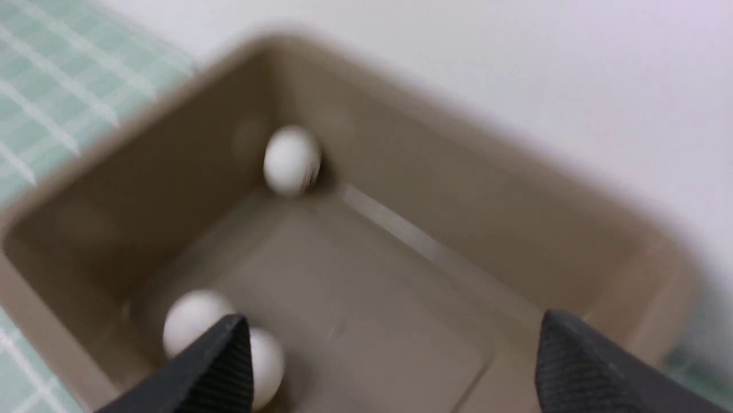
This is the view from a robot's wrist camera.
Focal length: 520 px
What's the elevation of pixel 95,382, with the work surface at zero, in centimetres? 9.7 centimeters
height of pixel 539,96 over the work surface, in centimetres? 9.9 centimeters
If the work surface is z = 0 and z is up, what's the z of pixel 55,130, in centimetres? 0.0 centimeters
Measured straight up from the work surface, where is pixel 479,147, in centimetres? 7.0 centimeters
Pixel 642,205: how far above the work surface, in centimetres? 6.8 centimeters
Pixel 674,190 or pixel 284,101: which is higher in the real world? pixel 674,190
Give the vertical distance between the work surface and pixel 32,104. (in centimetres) 0.0 centimeters
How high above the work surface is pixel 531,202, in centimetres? 5.4 centimeters
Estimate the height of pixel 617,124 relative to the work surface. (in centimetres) 10.0 centimeters
